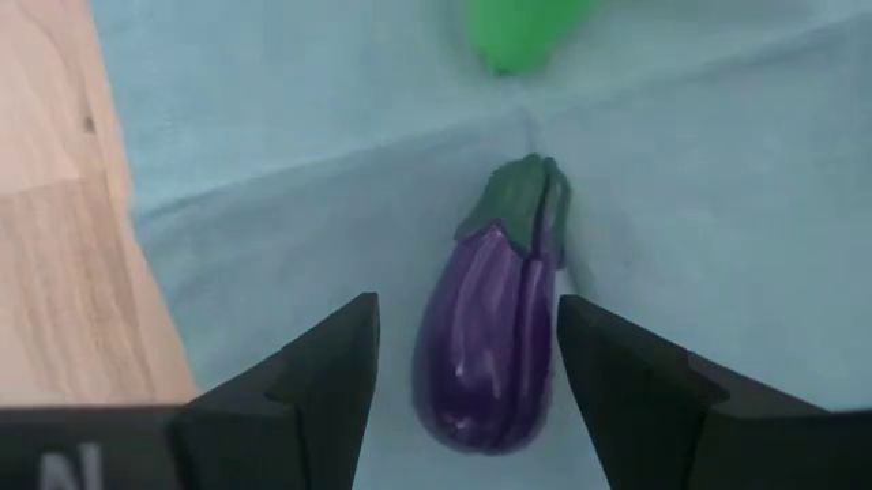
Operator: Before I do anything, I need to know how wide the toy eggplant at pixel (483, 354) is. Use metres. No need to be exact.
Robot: about 0.03 metres
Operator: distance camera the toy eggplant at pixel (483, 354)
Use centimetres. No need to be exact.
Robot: about 10 centimetres
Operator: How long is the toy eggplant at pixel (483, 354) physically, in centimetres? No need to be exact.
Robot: about 7 centimetres
